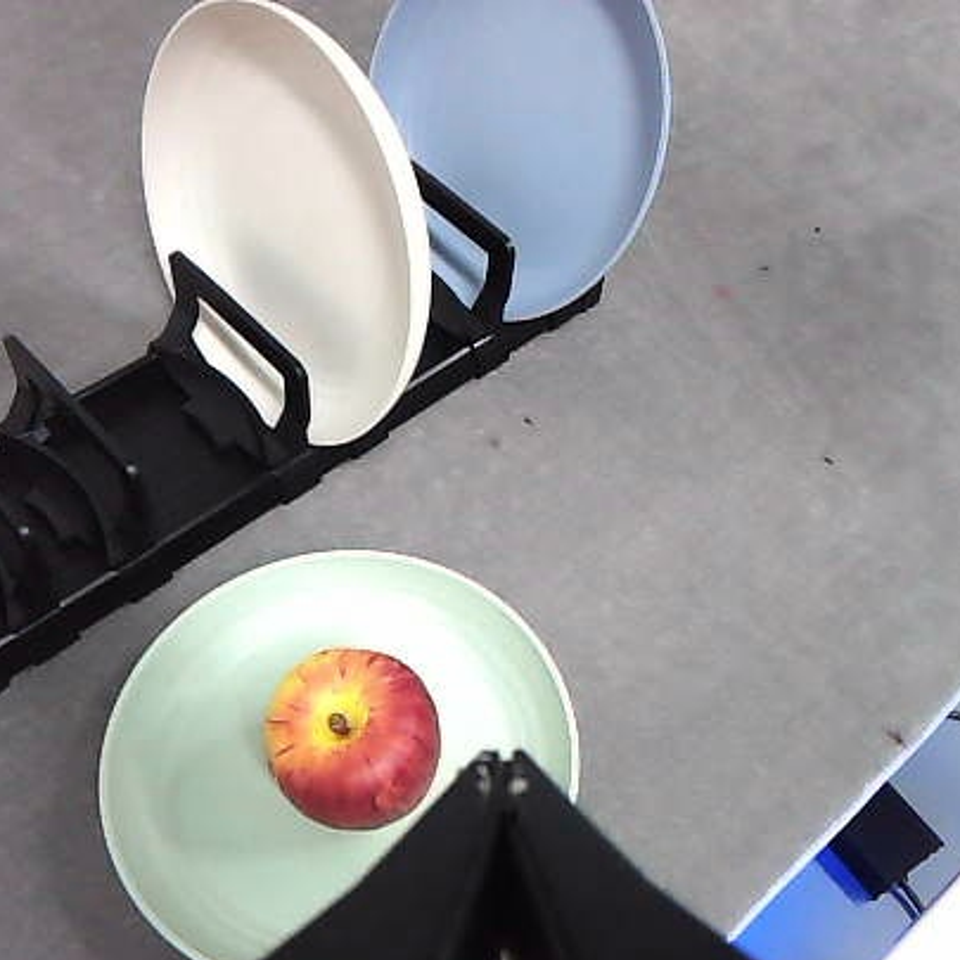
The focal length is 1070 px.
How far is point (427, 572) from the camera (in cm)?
50.5
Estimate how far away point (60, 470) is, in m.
0.52
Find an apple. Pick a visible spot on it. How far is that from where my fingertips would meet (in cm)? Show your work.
Where the fingertips would meet: pixel (500, 788), depth ≈ 13.3 cm
Apple: pixel (354, 733), depth ≈ 41.9 cm
Ahead = object depth − fingertip depth = 41.9 − 13.3 = 28.6 cm
Right of the fingertips ≈ -5.7 cm
Down from the fingertips ≈ 3.7 cm
Distance = √(ahead² + right² + down²) = √(28.6² + (-5.7)² + 3.7²) = 29.4 cm
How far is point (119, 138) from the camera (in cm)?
69.0
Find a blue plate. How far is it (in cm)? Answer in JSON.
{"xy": [534, 105], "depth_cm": 57.0}
